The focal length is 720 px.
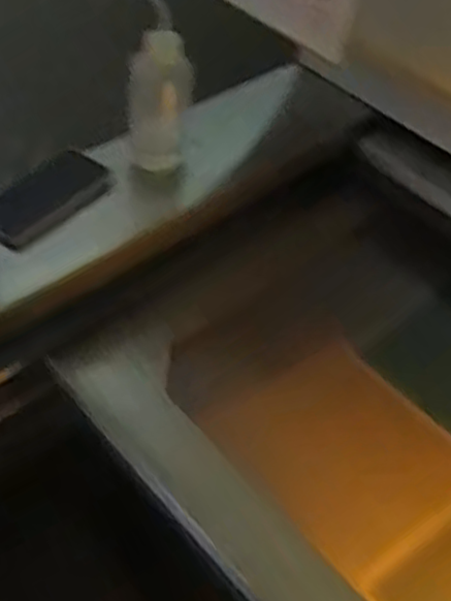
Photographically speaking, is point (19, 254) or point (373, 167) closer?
point (19, 254)

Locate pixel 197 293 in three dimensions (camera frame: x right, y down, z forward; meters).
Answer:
(-0.034, -0.009, 0.868)

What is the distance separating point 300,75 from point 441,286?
1.236 ft

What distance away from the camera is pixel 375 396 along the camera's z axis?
2.921 ft

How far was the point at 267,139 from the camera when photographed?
111.4 centimetres

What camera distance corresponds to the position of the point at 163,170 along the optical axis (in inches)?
35.75

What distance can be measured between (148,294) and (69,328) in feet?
0.33

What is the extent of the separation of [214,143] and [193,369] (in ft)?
1.43

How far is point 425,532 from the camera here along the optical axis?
0.89 m

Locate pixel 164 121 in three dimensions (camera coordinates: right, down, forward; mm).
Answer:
(-75, -222, 881)

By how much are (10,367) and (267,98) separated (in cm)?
56.6

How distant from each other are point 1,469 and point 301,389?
0.38m

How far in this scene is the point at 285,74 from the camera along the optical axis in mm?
1073

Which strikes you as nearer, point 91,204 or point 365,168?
point 91,204

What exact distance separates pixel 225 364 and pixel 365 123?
0.41 m

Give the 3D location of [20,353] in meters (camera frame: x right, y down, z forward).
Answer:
(-0.227, 0.058, 0.798)

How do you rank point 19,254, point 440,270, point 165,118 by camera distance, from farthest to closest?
point 440,270
point 165,118
point 19,254

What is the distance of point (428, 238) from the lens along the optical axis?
0.99 meters

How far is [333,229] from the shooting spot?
102.5cm

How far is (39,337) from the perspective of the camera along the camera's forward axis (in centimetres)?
79.8

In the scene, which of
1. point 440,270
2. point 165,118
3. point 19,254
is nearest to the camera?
point 19,254

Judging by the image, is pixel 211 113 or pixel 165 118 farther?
pixel 211 113

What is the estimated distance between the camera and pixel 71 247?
830mm
